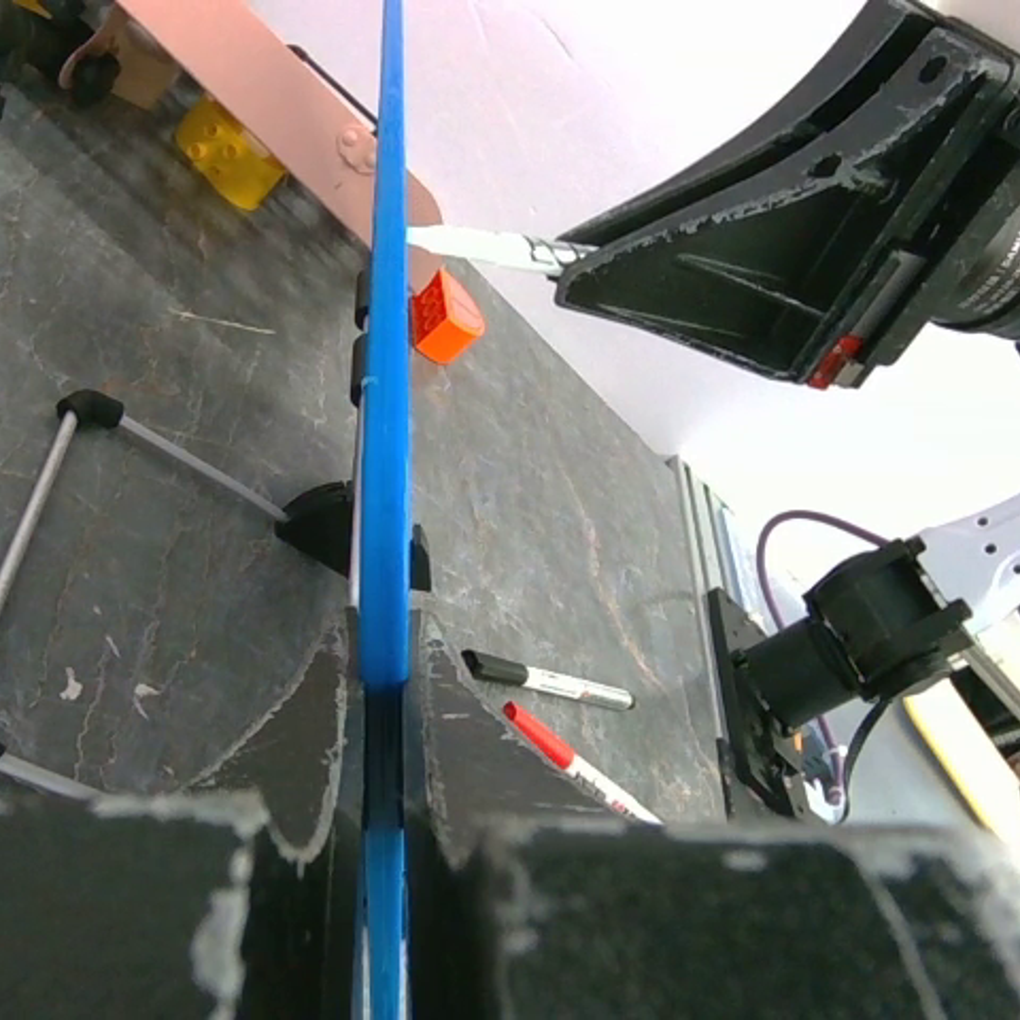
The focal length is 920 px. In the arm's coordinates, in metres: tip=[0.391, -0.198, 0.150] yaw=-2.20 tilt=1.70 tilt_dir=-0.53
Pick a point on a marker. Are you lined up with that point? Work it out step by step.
Marker: at (496, 670)
Spot straight below the gripper: (22, 933)
Offset right in the image ≈ 0.178 m
Offset up in the image ≈ 0.172 m
Image right, in the arm's axes = (cos(yaw), sin(yaw)) = (cos(-2.20), sin(-2.20)) = (-0.589, -0.808)
Image up, in the arm's axes = (-sin(yaw), cos(yaw)) = (0.808, -0.589)
Move = offset right * image right + offset up * image up = 0.178 * (-0.589, -0.808) + 0.172 * (0.808, -0.589) = (0.034, -0.245) m
Goal = tip + move = (0.391, -0.198) + (0.034, -0.245) = (0.425, -0.443) m
Length of the move = sqrt(0.034^2 + (-0.245)^2) = 0.247 m
Lined up (within 0.02 m)? 0.247 >= 0.02, so no
